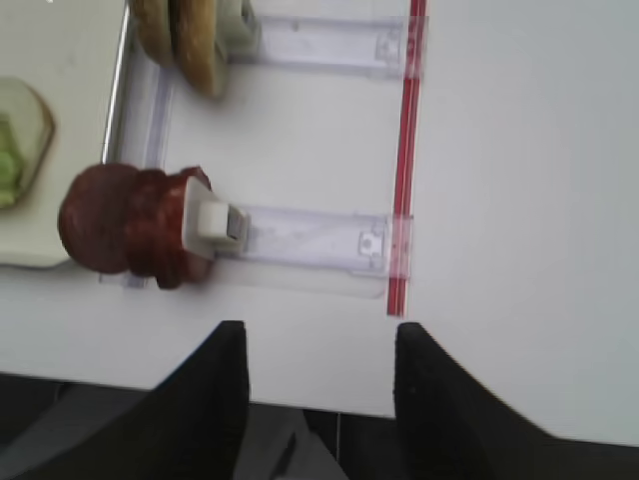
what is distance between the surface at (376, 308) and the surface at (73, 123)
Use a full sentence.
Taking depth into account, the surface at (376, 308) and the surface at (73, 123) are 23.3 cm apart.

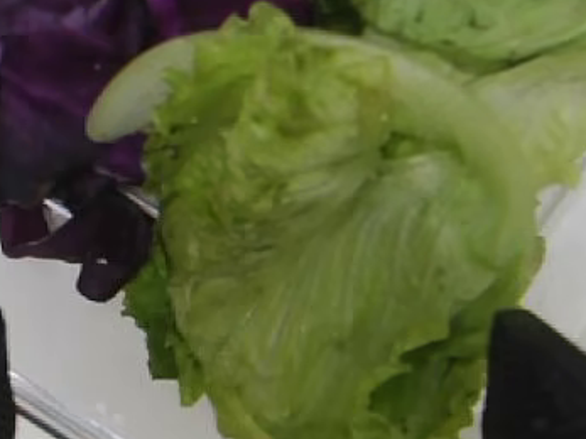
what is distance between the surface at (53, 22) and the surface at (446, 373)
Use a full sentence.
Taking depth into account, the surface at (53, 22) and the surface at (446, 373) are 10.5 cm apart.

